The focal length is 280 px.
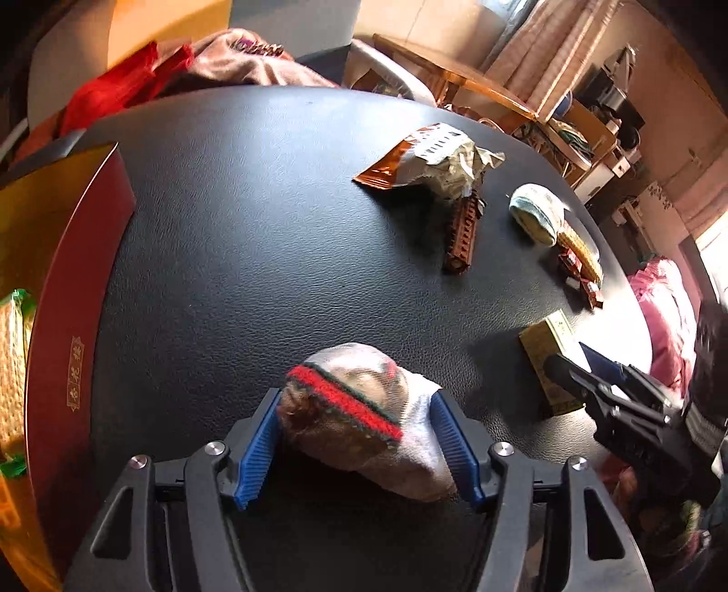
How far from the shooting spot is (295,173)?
0.644ft

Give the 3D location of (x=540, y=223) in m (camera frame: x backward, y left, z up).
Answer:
(-0.235, -0.190, 0.099)

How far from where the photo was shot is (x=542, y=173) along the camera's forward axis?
1.275ft

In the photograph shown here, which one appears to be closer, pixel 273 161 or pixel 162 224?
pixel 162 224

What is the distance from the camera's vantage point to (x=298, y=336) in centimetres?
14.5

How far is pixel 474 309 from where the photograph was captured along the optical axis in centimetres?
18.7

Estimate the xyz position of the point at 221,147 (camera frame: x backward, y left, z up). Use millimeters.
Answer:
(-192, 121, 150)

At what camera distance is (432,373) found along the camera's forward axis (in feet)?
0.516

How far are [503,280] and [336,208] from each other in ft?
0.482

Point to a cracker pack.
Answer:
(12, 364)

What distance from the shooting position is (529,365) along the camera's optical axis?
0.181 metres

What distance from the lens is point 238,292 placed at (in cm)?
14.6

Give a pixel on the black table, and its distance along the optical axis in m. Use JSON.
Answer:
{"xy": [273, 228], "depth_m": 0.169}

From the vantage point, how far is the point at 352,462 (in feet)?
0.316

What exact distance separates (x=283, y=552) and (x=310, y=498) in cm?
3.4

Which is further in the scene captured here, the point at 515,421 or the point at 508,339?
the point at 508,339

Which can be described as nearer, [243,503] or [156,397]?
[243,503]

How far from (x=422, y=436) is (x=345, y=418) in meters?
0.037

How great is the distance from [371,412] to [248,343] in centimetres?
7.8
